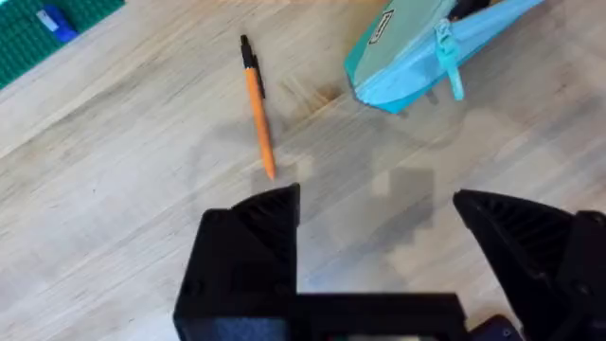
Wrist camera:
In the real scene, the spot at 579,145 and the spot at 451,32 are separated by 0.220 meters, point to point.
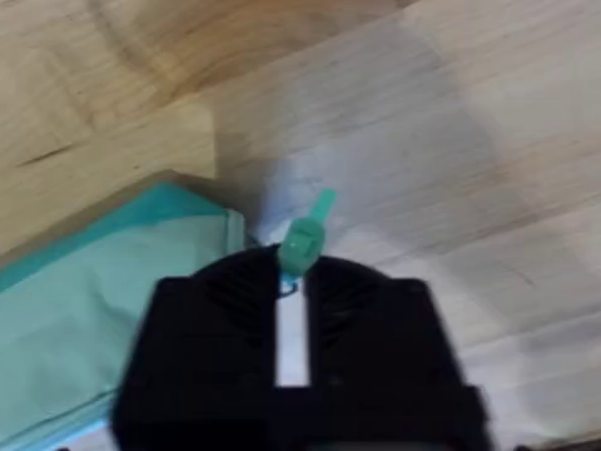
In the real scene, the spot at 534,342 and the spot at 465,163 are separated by 0.157 meters, point to point.
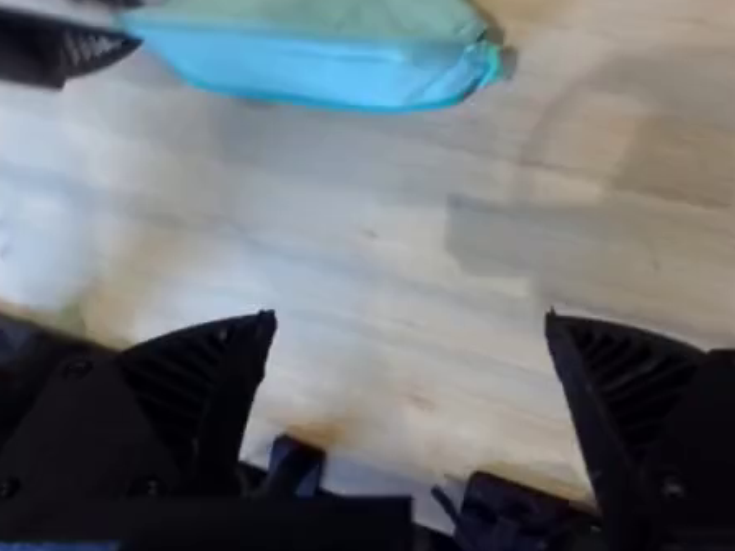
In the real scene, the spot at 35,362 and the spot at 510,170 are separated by 0.444 meters, point to point.
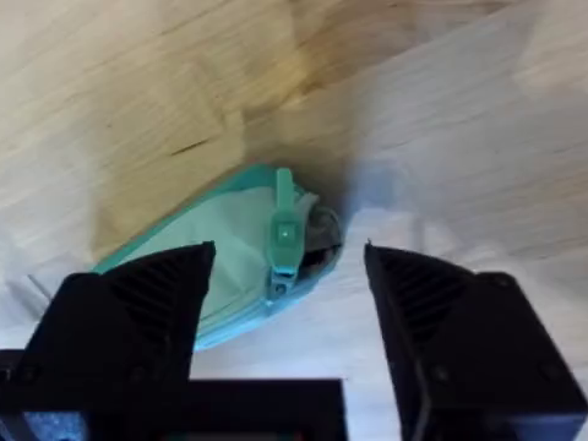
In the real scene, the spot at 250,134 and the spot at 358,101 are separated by 0.068 meters, point to point.
